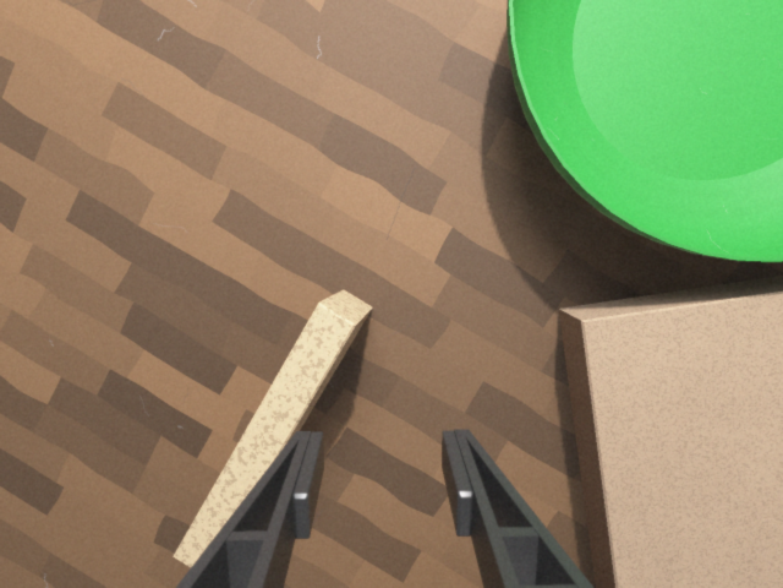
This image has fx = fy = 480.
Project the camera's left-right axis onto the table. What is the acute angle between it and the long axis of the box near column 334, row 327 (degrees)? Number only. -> 59
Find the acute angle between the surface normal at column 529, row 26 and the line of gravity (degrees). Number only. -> 44
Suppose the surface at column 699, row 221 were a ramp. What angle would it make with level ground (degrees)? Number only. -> 38
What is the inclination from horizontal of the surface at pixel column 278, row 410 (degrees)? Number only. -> 0
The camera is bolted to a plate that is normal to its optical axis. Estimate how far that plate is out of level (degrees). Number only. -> 8
